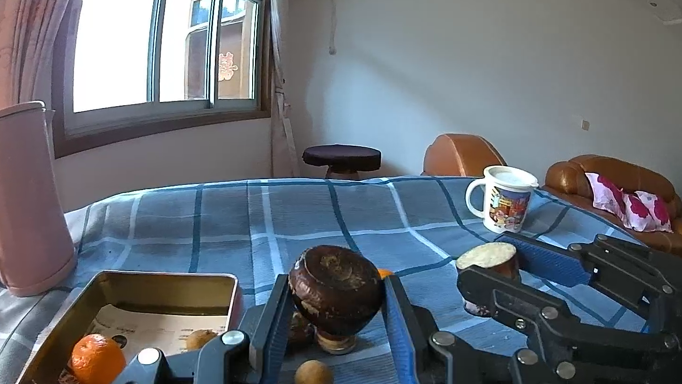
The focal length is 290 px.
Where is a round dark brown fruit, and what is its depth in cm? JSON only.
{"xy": [335, 289], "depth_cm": 10.1}
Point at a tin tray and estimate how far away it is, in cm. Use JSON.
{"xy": [111, 284], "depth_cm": 20.8}
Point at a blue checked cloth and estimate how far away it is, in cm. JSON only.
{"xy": [285, 222], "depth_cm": 40.2}
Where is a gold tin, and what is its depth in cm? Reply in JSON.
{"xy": [168, 284], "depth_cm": 21.9}
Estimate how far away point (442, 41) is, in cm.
208.8
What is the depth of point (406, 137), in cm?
247.4
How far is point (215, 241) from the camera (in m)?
0.356
